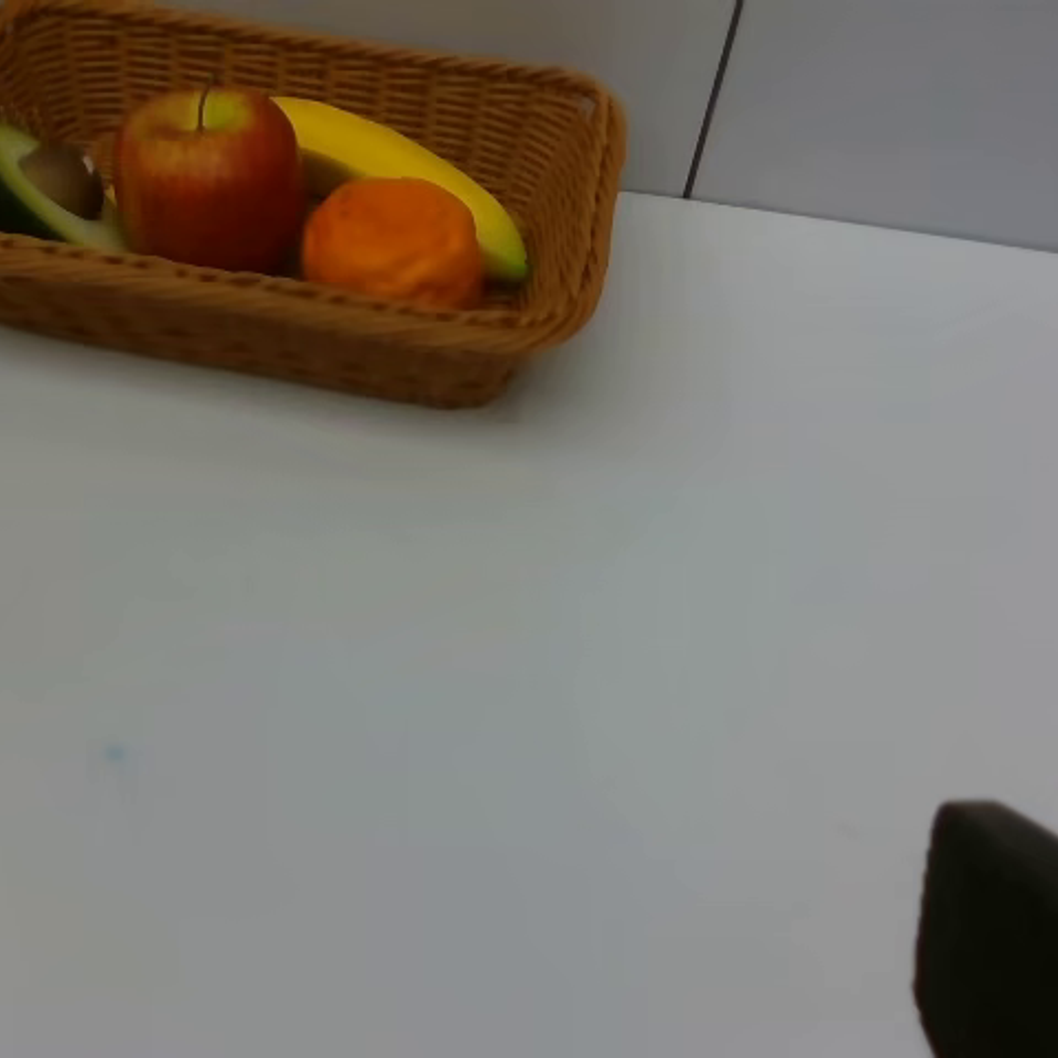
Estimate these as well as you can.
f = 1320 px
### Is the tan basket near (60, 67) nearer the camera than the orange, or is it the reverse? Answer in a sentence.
Of the tan basket near (60, 67) and the orange, the lower depth value goes to the orange.

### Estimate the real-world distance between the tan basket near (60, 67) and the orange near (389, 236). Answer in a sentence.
Between the tan basket near (60, 67) and the orange near (389, 236), the distance is 21.2 centimetres.

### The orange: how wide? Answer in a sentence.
Side to side, the width of the orange is about 7.0 centimetres.

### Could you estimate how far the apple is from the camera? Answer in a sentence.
Looking through the camera, the apple is about 52.8 centimetres away.

